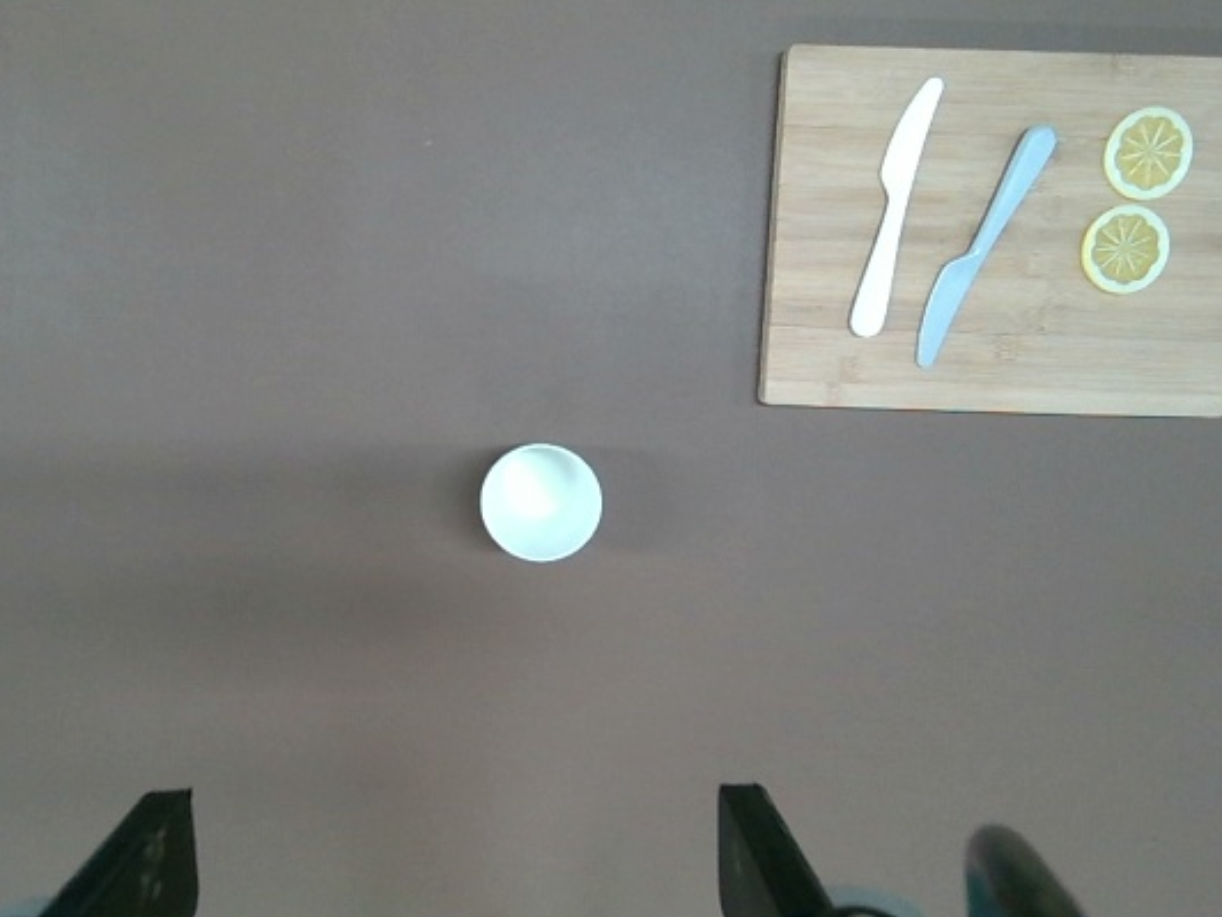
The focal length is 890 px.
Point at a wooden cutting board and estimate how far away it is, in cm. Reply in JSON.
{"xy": [1039, 341], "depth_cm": 61.9}
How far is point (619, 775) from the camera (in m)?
0.684
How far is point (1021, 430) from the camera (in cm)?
63.9
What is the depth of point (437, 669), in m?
0.670
